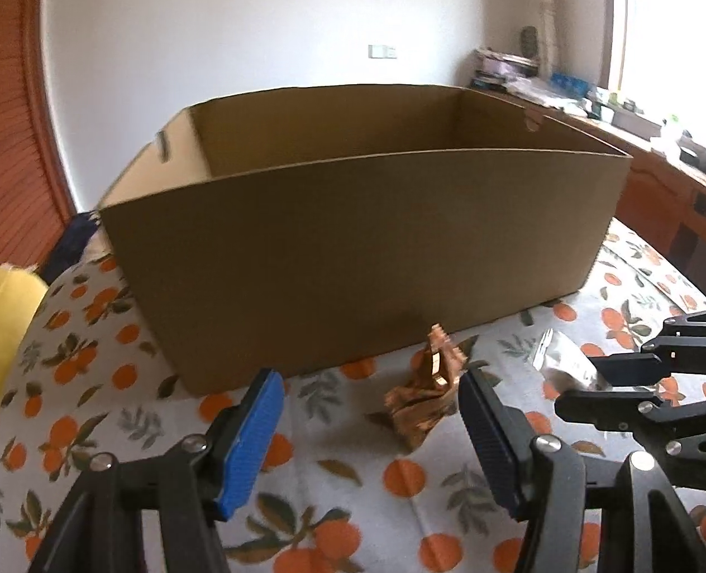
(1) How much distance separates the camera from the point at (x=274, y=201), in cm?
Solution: 11.8 cm
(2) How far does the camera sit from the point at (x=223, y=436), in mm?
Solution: 78 mm
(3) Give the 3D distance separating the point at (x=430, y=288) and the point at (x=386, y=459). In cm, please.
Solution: 9.0 cm
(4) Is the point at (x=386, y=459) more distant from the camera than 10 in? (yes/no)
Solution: No
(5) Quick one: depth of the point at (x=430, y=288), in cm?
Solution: 17.6 cm
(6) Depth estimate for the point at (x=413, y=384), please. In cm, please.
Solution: 18.0 cm
